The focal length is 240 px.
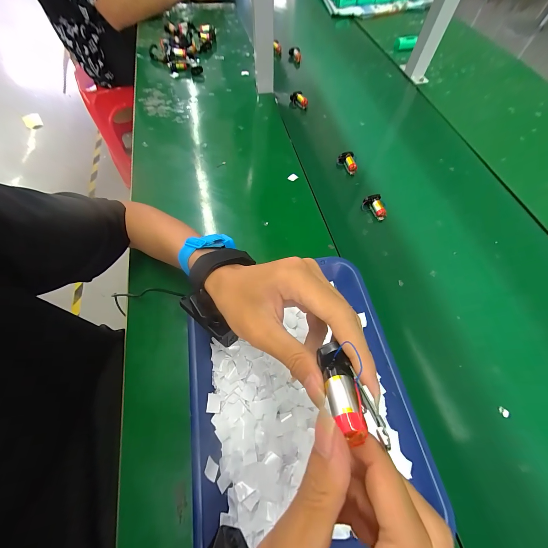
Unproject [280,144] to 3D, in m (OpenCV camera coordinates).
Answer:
(0.015, -0.296, 0.548)

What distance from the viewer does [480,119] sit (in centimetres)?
59.5

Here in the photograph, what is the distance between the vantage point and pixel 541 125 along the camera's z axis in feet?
1.895

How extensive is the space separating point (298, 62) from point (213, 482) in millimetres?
1007

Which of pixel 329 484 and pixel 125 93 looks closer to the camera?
pixel 329 484

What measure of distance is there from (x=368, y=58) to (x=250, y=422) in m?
0.979

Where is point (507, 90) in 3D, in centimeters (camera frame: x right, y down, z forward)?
(61.4, -48.2, 63.1)

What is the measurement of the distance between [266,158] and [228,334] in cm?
41.5

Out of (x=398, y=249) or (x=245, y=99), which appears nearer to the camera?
(x=398, y=249)

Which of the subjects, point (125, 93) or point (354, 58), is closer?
point (354, 58)

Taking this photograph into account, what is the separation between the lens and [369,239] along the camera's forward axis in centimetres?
43.4

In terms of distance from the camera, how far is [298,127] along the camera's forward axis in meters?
0.640

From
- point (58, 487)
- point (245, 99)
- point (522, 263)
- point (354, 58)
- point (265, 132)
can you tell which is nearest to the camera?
point (58, 487)

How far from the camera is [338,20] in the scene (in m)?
0.858

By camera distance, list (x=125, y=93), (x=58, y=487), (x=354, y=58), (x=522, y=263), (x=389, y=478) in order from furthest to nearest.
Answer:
(x=125, y=93), (x=354, y=58), (x=522, y=263), (x=58, y=487), (x=389, y=478)

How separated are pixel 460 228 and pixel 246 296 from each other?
0.467m

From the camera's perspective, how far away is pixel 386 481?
0.098 m

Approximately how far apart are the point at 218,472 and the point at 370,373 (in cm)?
23.5

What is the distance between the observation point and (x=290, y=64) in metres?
0.752

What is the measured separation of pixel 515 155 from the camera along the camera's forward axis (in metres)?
0.541

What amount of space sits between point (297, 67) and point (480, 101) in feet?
1.727

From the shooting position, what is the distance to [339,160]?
519 millimetres

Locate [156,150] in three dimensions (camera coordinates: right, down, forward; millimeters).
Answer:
(-244, -257, 500)
